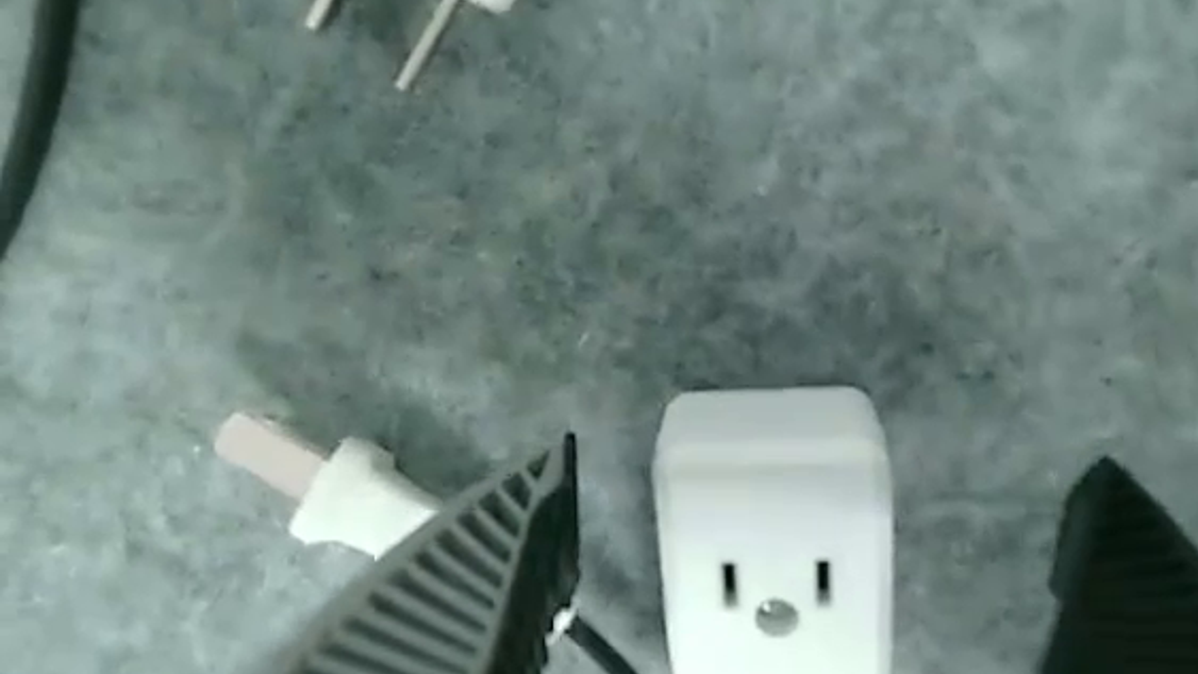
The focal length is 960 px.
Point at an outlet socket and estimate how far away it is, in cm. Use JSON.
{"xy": [771, 573], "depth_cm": 11.5}
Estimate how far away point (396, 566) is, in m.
0.098
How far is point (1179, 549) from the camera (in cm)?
10.0
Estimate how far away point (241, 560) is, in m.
0.152
